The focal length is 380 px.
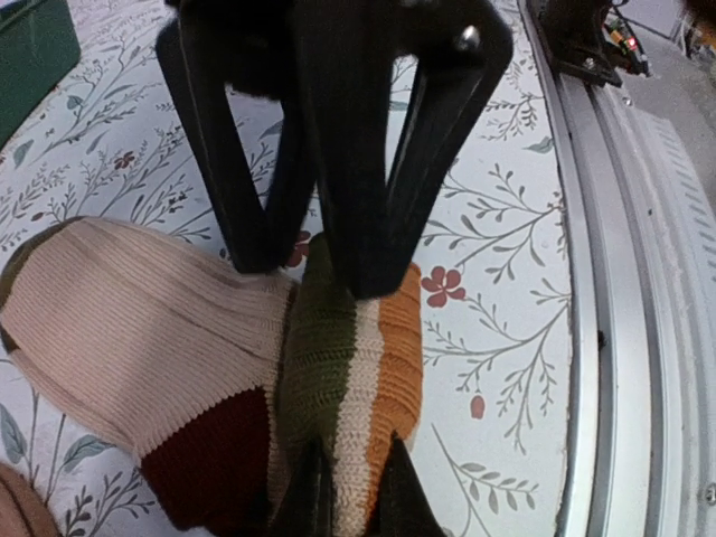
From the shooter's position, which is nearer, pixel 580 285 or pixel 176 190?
pixel 580 285

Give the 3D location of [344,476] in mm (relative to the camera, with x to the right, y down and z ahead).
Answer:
(-2, 45, 72)

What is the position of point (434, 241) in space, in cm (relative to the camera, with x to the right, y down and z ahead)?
(3.4, -0.9, 15.9)

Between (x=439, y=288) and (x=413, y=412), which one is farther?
(x=439, y=288)

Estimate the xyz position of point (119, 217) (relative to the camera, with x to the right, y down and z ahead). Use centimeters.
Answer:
(-11.7, -2.3, 16.4)

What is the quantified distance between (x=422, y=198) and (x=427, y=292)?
0.069 m

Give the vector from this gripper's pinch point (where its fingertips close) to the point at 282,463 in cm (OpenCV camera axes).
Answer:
(-2.1, 0.6, 0.4)

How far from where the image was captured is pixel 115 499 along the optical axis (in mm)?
98

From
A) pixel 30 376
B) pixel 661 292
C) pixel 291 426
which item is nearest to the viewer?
pixel 291 426

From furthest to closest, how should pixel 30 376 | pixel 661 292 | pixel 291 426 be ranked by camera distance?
pixel 661 292 → pixel 30 376 → pixel 291 426

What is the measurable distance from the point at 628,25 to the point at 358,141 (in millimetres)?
509

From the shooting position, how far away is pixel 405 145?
8.6 centimetres

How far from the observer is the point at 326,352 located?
0.094 metres

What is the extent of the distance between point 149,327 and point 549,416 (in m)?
0.150

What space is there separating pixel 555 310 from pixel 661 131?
21.8cm

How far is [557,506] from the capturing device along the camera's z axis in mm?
101

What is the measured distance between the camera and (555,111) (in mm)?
222

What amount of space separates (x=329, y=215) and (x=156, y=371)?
91mm

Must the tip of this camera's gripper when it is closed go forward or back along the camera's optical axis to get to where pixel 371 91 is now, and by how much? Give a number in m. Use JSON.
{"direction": "back", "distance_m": 0.034}

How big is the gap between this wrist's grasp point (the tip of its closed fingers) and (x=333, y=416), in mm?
20

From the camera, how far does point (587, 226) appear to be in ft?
0.553

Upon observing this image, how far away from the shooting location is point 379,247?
7.7cm

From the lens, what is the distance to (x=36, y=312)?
0.115 meters

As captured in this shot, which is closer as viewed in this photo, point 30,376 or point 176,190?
point 30,376

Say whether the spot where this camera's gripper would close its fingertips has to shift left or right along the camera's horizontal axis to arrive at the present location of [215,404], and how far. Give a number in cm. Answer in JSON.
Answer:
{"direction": "left", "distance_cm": 4.3}

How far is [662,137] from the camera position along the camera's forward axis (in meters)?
0.218

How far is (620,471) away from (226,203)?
16.4 cm
